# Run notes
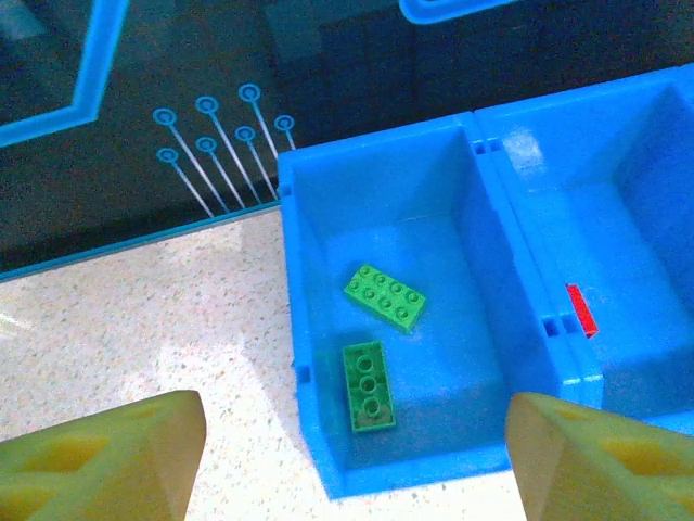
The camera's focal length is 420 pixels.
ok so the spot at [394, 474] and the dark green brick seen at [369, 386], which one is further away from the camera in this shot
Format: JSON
{"answer": "dark green brick seen at [369, 386]"}
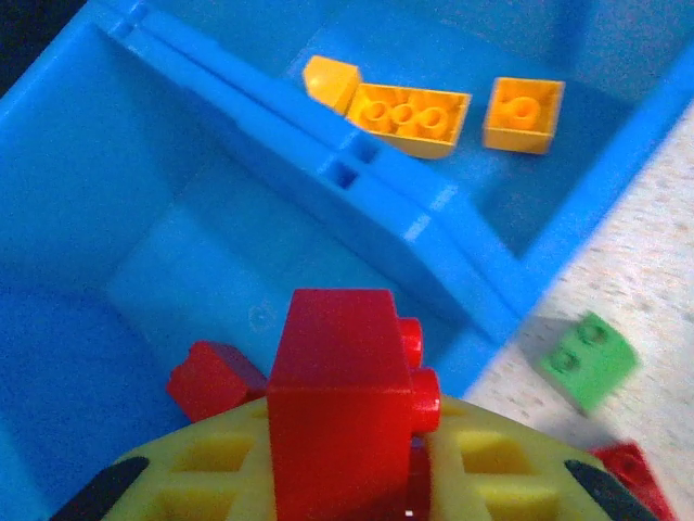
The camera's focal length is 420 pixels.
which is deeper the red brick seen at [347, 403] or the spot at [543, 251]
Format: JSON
{"answer": "spot at [543, 251]"}
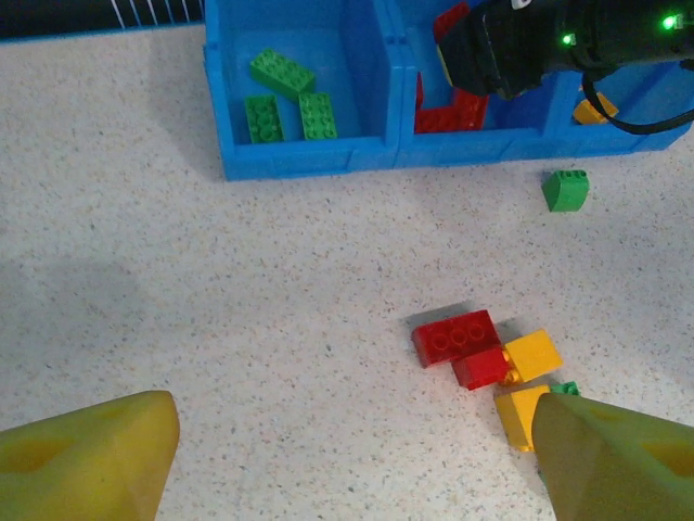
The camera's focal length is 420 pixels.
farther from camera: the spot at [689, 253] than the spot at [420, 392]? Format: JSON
{"answer": true}
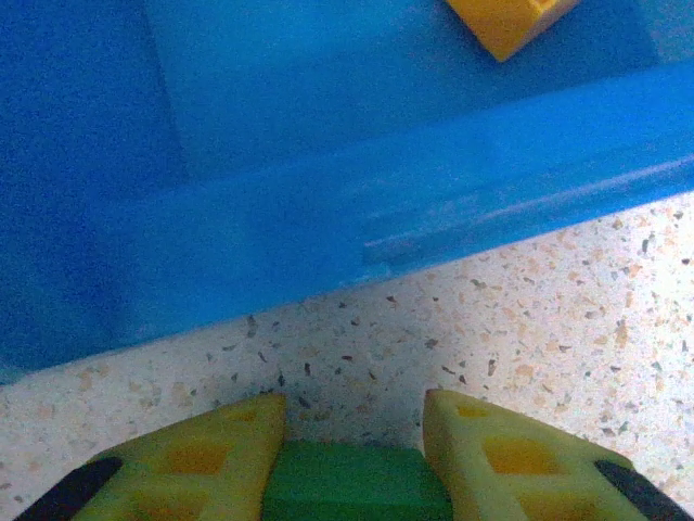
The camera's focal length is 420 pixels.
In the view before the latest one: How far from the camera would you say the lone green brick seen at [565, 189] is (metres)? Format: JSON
{"answer_m": 0.41}
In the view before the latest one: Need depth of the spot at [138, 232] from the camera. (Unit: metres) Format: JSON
{"answer_m": 0.37}
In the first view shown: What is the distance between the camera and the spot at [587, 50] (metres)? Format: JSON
{"answer_m": 0.38}
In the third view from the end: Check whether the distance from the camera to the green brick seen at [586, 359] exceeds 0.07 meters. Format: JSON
{"answer": true}
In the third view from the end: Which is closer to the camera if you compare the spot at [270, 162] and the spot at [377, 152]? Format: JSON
{"answer": "spot at [377, 152]"}
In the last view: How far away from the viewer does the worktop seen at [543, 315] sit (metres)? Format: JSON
{"answer_m": 0.10}
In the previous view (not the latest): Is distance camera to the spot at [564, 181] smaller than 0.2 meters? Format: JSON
{"answer": false}
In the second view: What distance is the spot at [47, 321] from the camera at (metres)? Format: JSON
{"answer_m": 0.21}
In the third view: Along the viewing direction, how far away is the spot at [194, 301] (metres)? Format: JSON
{"answer_m": 0.35}
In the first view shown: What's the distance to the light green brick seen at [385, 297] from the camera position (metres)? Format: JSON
{"answer_m": 0.35}
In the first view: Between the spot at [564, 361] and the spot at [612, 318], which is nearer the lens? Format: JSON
{"answer": "spot at [564, 361]"}
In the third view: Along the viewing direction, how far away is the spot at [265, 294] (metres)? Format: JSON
{"answer_m": 0.36}
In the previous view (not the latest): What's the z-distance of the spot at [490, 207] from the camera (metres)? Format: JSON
{"answer_m": 0.42}
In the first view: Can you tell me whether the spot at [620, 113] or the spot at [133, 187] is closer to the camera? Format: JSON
{"answer": "spot at [620, 113]"}
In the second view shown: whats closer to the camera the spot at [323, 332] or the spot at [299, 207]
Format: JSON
{"answer": "spot at [323, 332]"}
